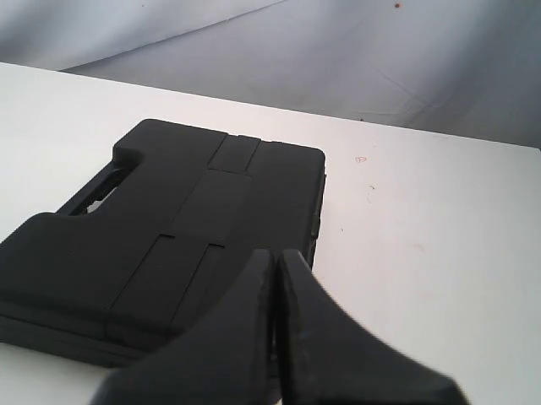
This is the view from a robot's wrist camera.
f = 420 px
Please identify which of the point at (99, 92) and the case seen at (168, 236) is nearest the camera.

The case seen at (168, 236).

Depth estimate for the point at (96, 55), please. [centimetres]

About 100.8 cm.

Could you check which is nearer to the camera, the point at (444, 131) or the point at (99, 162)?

The point at (99, 162).

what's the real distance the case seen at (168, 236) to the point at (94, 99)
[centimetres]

About 42.7 cm.

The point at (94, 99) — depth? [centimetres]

About 64.2 cm.

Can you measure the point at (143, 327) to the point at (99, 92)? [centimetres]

About 52.2 cm.

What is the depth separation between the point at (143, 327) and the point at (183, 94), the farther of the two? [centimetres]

About 45.5 cm.

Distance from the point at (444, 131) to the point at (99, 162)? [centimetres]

About 77.6 cm.

